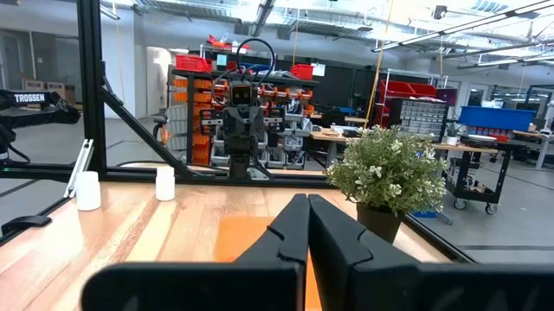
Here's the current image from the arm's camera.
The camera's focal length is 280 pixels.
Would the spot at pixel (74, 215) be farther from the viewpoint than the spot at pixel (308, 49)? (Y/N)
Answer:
N.
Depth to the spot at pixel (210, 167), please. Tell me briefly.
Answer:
Estimated at 0.86 m.
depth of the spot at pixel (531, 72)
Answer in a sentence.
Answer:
The spot at pixel (531, 72) sits about 5.21 m away.
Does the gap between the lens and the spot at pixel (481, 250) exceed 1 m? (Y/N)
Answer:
Y.
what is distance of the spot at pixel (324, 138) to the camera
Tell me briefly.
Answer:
Roughly 2.51 m.
